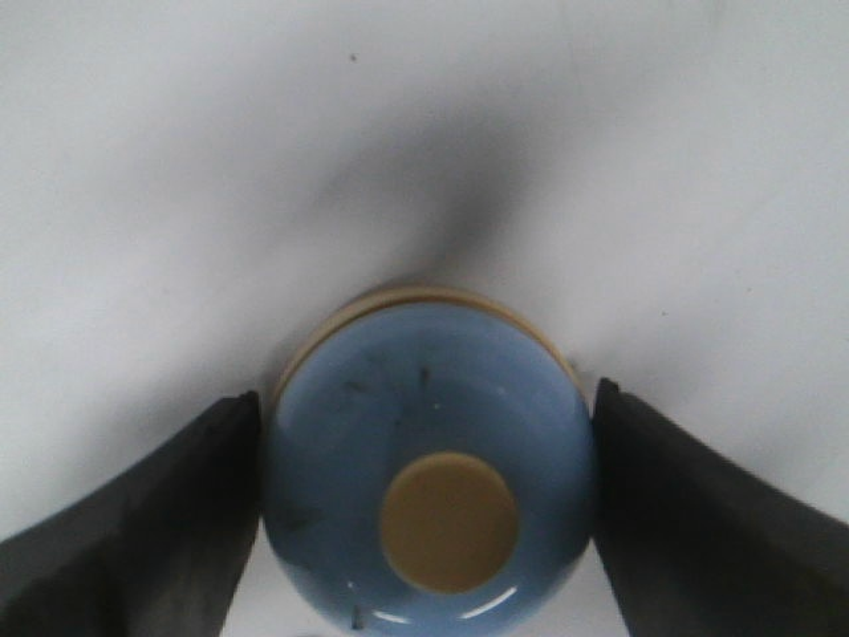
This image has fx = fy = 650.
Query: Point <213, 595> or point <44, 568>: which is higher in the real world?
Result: point <44, 568>
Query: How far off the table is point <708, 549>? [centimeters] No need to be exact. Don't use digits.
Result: six centimetres
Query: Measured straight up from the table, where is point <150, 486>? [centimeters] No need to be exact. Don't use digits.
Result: five centimetres
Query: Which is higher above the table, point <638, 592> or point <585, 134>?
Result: point <638, 592>
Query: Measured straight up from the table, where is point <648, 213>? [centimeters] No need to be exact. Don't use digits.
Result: zero centimetres
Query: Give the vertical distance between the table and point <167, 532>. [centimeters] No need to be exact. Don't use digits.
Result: five centimetres
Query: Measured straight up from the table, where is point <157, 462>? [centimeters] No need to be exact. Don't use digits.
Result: four centimetres
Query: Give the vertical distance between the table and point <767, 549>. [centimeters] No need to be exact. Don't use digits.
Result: seven centimetres
